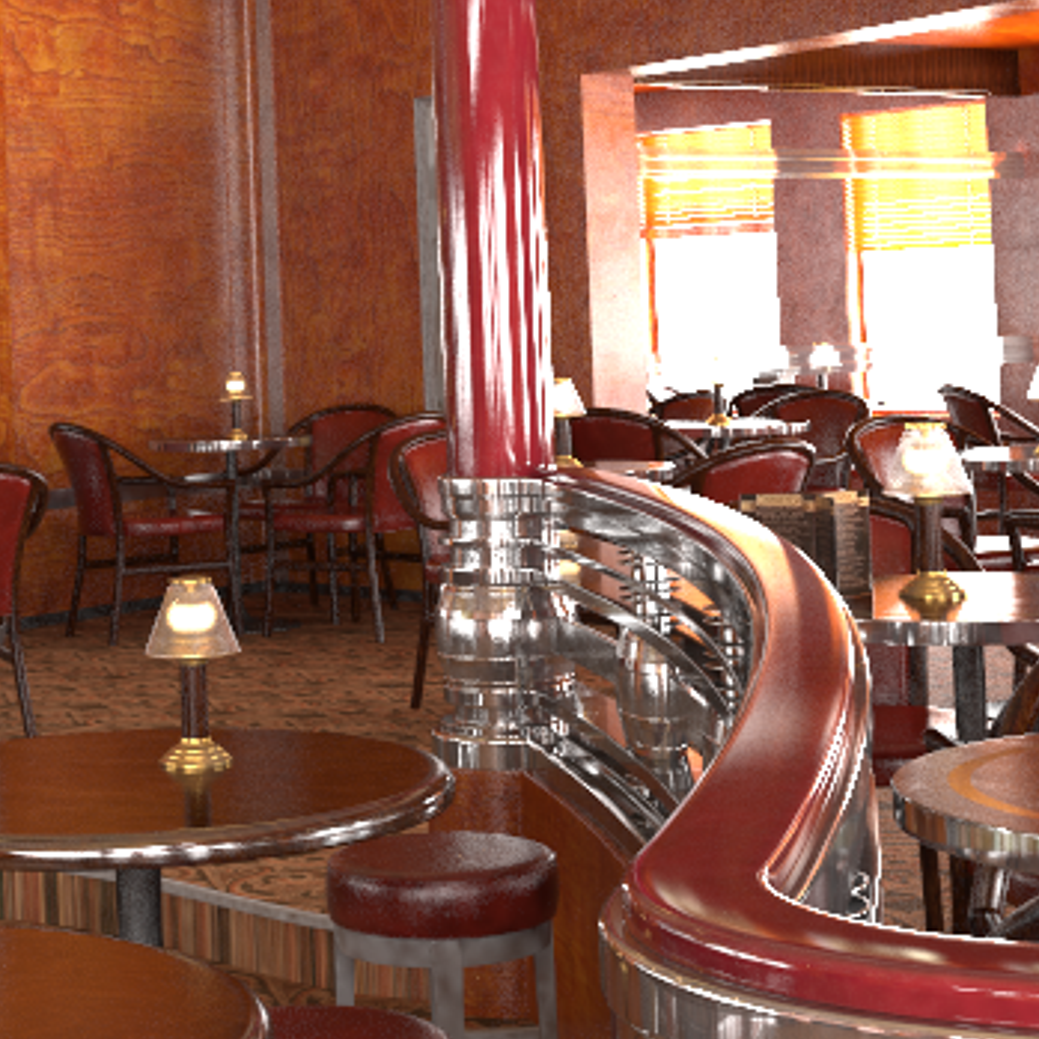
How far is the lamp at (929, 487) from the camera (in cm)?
391.1
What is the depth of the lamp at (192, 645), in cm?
361.2
